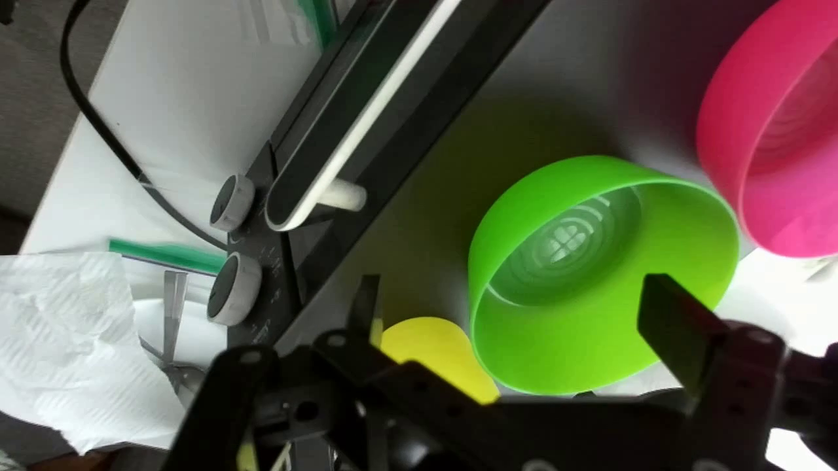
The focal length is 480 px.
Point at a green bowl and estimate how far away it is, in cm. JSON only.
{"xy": [600, 221], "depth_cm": 24.0}
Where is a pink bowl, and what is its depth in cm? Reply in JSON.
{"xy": [789, 172], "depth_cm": 23.7}
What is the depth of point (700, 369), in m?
0.13
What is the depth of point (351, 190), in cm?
21.6
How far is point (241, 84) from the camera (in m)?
0.37
